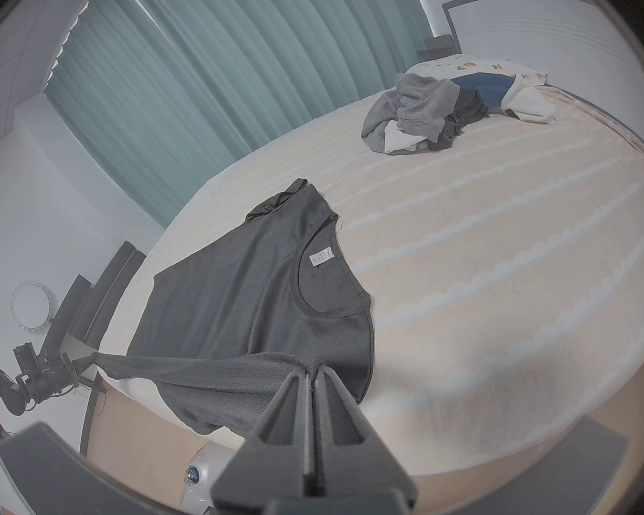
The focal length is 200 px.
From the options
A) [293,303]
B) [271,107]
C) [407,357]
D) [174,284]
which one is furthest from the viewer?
[271,107]

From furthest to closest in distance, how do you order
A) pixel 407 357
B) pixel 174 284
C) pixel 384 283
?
pixel 174 284
pixel 384 283
pixel 407 357

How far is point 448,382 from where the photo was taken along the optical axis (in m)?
0.129

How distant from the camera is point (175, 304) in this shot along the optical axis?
368 millimetres

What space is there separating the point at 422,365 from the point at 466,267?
11.1 centimetres

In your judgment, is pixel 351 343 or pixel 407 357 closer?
pixel 407 357

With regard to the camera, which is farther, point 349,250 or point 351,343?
point 349,250

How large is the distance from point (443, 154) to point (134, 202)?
114.36 inches

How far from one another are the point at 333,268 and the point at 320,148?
1.653 ft

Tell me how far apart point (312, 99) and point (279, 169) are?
1113 millimetres

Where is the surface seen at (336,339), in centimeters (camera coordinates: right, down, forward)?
(1.6, 8.4, 19.3)

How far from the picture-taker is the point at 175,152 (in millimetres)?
1456

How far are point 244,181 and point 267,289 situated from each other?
0.644 meters

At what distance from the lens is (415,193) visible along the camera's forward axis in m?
0.288

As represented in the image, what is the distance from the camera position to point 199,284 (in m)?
0.372

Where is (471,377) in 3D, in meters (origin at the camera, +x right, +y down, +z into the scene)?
(0.124, 0.095, 0.122)

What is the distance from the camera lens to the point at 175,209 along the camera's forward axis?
6.337 feet

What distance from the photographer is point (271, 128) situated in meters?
1.415

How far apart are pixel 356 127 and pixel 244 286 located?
2.081 feet

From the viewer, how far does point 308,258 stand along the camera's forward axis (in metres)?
0.284

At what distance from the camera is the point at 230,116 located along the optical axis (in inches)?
51.51

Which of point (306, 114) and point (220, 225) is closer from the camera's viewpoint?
point (220, 225)

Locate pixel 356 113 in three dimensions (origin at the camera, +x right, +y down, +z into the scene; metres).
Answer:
(0.162, -0.640, 0.765)
